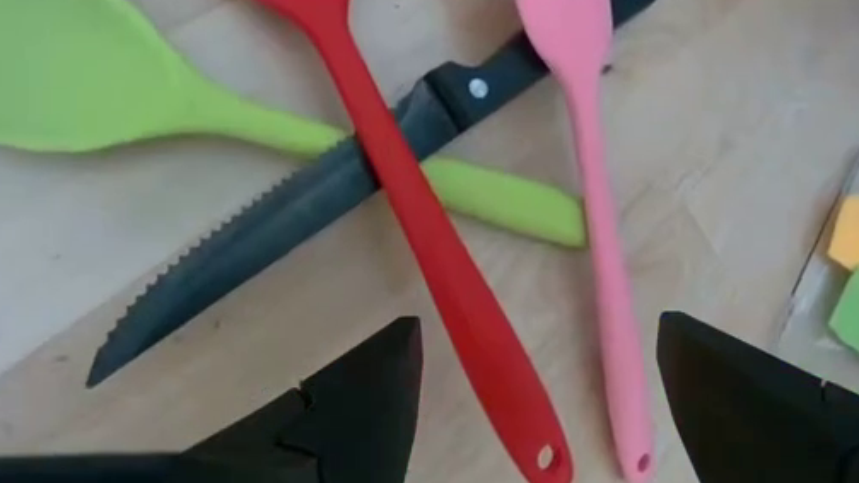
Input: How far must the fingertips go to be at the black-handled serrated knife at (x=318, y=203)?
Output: about 6.9 cm
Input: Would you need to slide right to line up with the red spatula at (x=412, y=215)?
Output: no
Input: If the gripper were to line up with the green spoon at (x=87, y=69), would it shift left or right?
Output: left
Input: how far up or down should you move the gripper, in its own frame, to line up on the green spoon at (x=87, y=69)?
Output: 4.8 cm up
